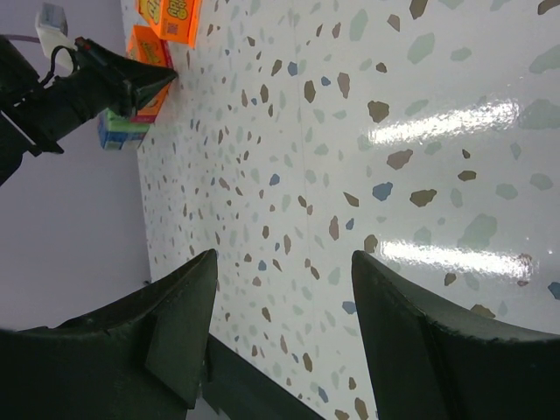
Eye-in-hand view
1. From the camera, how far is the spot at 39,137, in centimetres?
41.8 cm
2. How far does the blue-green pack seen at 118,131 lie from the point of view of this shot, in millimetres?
660 mm
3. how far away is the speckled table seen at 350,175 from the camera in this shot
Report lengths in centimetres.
26.9 cm
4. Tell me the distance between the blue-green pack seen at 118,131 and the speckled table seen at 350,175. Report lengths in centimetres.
55.7 cm
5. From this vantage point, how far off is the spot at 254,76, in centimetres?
36.1 cm
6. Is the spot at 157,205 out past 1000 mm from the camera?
no
